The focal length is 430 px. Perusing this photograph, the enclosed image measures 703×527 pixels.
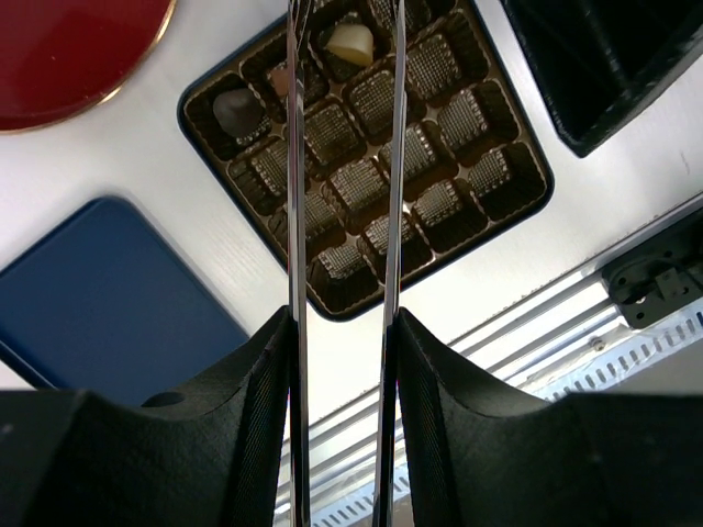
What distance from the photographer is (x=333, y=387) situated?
1.313 feet

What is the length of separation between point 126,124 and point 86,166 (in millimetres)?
46

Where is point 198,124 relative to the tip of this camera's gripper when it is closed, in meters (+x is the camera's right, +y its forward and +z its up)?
(-0.093, 0.118, 0.106)

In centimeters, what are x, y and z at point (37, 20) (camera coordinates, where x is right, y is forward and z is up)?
(-20.7, 28.2, 16.2)

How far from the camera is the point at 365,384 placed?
40.0 centimetres

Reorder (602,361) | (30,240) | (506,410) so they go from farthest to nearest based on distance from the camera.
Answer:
1. (602,361)
2. (30,240)
3. (506,410)

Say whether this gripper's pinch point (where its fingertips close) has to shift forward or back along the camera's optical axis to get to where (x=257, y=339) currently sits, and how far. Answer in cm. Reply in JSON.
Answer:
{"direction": "back", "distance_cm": 3.8}

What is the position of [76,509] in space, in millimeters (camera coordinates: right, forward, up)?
(-22, 34, -19)

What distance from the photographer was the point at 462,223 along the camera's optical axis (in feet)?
1.026

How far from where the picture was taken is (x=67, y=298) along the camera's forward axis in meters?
0.358

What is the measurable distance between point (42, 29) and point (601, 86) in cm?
34.2

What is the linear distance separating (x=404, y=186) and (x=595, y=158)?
5.97 inches

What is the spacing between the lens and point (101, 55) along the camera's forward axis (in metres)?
0.288

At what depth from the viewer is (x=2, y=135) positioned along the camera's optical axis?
1.016ft

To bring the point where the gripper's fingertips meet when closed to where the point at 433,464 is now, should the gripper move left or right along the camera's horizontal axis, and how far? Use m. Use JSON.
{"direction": "right", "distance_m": 0.018}

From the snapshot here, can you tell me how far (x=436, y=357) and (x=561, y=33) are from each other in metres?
0.084

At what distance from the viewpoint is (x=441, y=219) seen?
0.333m

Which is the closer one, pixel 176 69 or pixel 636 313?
pixel 176 69

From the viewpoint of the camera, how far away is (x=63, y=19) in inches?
11.07

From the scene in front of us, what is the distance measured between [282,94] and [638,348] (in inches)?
14.81

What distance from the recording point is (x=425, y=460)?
82 millimetres

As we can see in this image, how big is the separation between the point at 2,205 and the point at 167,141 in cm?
14.2

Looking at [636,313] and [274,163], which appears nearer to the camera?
[274,163]

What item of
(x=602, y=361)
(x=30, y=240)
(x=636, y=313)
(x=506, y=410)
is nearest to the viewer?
(x=506, y=410)

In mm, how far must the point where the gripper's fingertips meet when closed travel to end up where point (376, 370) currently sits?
258

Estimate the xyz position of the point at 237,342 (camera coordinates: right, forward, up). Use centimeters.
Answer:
(-10.0, 37.6, -6.6)

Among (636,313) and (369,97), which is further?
(636,313)
